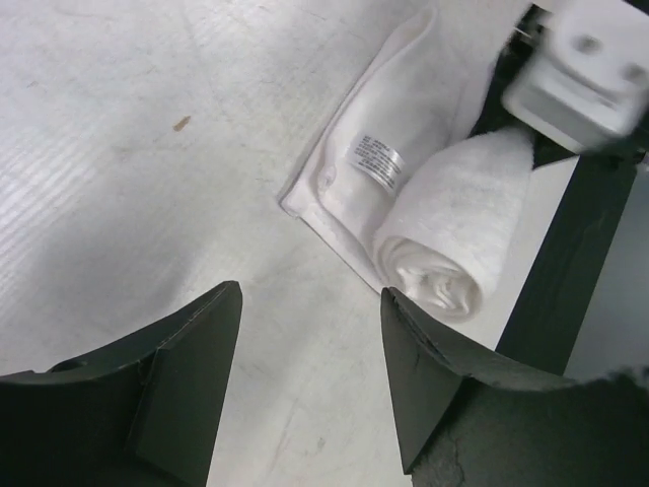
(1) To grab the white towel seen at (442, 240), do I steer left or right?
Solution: right
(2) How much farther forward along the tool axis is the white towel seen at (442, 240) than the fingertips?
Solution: around 2.8 inches
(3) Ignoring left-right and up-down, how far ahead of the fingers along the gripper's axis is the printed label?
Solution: around 6.4 inches
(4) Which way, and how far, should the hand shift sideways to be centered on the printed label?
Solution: right by 1.8 inches
